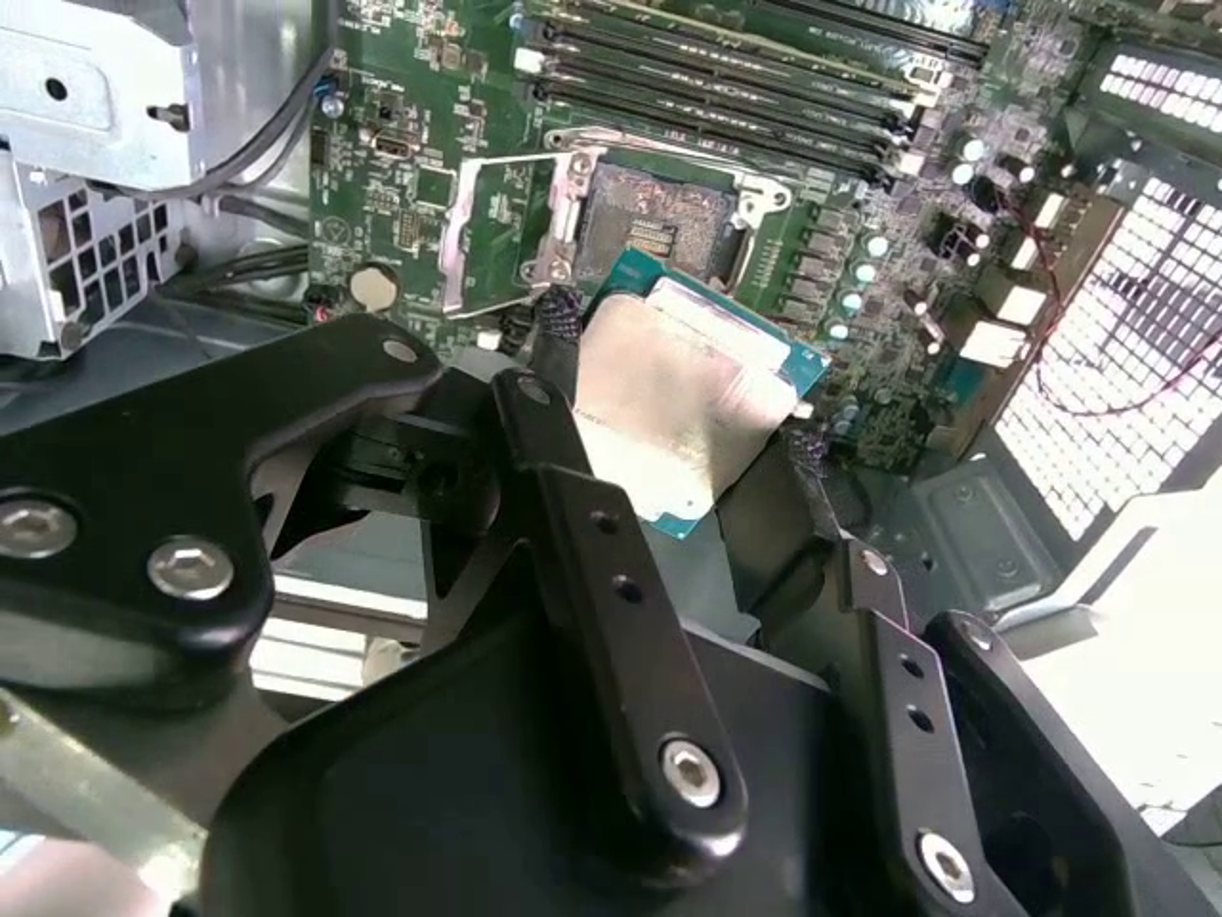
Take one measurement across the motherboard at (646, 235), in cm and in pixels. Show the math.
Real span ≈ 29.8 cm
Edge pixels: (314, 235), (1024, 235)
Span in the image = 1024 - 314 = 710 px
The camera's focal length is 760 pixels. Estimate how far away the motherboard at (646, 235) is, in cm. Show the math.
Depth = focal length * real span / span in the image = 760 * 29.8 / 710 = 31.9 cm
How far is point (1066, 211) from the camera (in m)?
0.295
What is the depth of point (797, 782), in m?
0.075
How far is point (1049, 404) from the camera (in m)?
0.297
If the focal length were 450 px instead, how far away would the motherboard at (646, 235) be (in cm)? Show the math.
Depth = focal length * real span / span in the image = 450 * 29.8 / 710 = 18.9 cm
